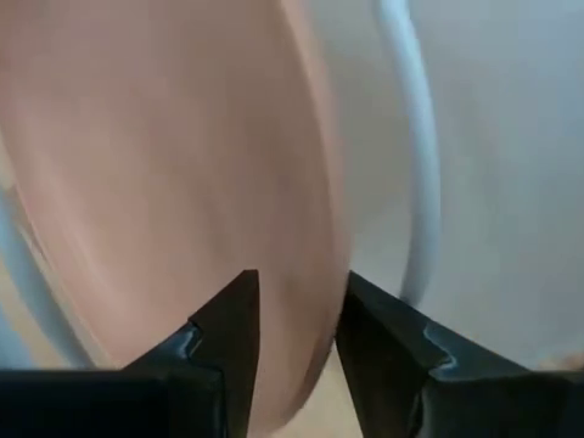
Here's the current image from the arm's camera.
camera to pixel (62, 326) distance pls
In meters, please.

It's roughly 0.204m from the lens.

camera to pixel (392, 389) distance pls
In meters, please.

It's roughly 0.069m from the lens.

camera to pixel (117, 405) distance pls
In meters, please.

It's roughly 0.034m from the lens.

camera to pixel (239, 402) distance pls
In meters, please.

It's roughly 0.065m from the lens.

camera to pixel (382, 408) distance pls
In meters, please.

It's roughly 0.074m from the lens.

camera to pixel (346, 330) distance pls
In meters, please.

It's roughly 0.091m from the lens.

